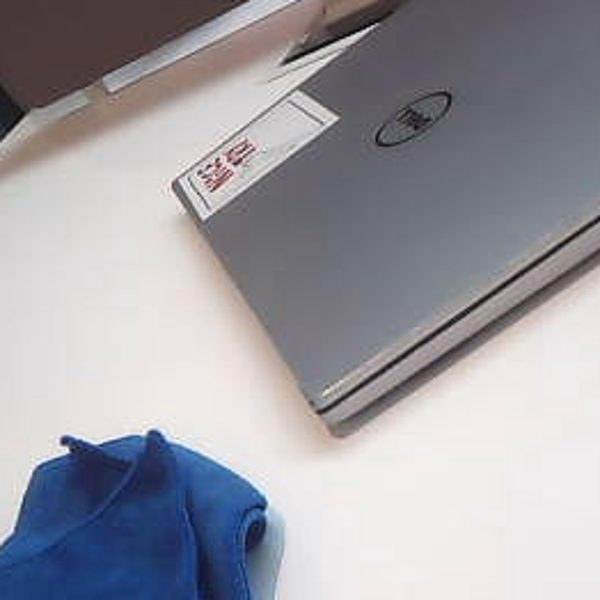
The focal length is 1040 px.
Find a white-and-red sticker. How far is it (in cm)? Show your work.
Pixel: (296, 122)
Edges: (189, 199), (319, 103)
Apparent size = sqrt((319 - 189)**2 + (199 - 103)**2) = 162 px
Real size ~ 9.1 cm
Distance = focal length * real size / apparent size = 1040 * 9.1 / 162 = 58.4 cm
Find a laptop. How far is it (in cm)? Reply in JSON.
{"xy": [534, 101], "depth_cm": 43.1}
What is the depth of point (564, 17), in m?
0.474
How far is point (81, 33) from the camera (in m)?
1.001
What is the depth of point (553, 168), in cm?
38.3
